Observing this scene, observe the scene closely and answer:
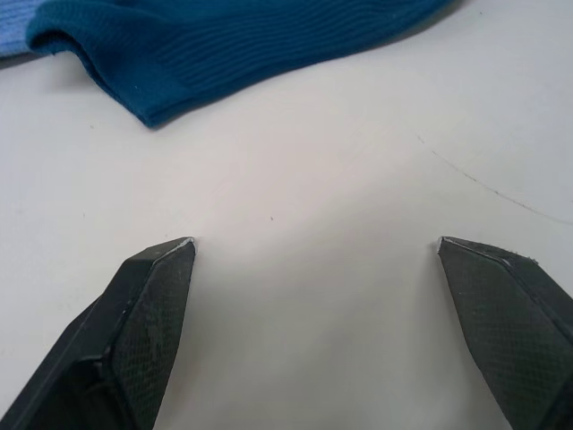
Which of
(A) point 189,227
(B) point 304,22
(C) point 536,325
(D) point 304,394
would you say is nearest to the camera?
(C) point 536,325

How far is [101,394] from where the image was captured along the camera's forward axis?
2.27 inches

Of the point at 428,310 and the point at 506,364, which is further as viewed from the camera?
the point at 428,310

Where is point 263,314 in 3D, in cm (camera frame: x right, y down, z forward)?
(-0.6, 2.7, 9.6)

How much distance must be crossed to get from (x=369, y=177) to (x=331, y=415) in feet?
0.228

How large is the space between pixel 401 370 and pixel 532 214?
65 millimetres

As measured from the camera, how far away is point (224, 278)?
0.101 m

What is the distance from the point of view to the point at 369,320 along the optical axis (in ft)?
0.311

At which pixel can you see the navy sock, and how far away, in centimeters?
(224, 45), 13.5 centimeters

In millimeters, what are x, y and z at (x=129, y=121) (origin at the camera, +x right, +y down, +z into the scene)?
(-56, -34, 127)

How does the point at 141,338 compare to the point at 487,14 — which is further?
the point at 487,14

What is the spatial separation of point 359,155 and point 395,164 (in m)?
0.012

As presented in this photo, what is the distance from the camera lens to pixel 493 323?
74mm

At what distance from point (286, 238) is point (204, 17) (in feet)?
0.312

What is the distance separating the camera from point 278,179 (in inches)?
4.57

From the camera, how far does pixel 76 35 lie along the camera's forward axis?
108 millimetres

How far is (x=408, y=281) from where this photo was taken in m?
0.100

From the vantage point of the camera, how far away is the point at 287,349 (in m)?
0.091
